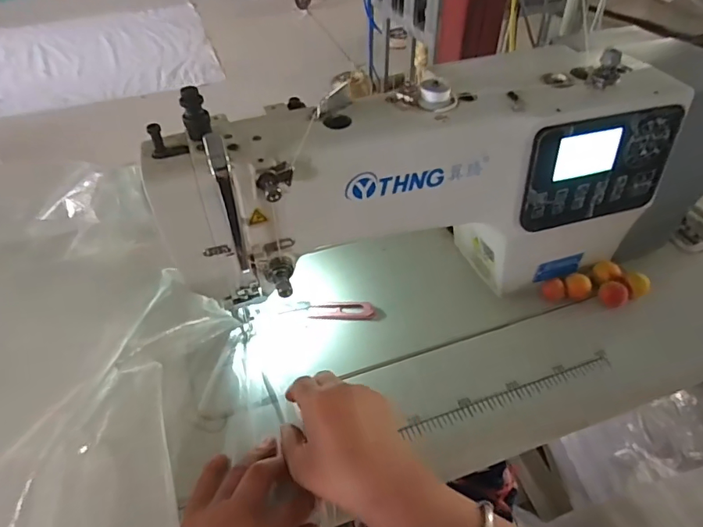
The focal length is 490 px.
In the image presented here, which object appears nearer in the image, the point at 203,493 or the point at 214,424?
the point at 203,493

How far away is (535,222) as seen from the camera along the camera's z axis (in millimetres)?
442

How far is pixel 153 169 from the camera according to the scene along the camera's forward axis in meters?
0.34

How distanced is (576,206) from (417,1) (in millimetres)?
1427

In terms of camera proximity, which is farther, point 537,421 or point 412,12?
point 412,12

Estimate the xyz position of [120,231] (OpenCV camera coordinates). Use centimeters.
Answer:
(-24.3, -3.5, 51.2)

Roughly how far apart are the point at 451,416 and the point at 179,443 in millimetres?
241

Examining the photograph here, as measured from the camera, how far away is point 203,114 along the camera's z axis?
0.36 metres

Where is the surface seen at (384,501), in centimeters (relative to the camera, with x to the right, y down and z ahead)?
(2.3, 16.4, 34.3)

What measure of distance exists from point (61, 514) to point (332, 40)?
2.67 metres

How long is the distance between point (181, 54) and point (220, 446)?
2.53 m

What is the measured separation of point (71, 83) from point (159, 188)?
8.492 feet

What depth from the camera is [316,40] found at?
2633 mm

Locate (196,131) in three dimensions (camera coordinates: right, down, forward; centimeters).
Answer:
(-11.5, -9.8, 35.8)

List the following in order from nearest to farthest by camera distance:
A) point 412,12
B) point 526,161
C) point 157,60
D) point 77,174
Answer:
1. point 526,161
2. point 77,174
3. point 412,12
4. point 157,60

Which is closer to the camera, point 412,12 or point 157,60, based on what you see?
point 412,12

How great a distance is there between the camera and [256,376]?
47.8 cm

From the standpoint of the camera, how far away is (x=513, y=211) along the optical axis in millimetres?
436

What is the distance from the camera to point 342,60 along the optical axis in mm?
2426

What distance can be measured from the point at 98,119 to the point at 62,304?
5.129 ft

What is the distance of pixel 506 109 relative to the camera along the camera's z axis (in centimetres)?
39.6

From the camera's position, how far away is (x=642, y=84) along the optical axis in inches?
16.29

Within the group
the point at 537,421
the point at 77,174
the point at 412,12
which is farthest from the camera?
the point at 412,12
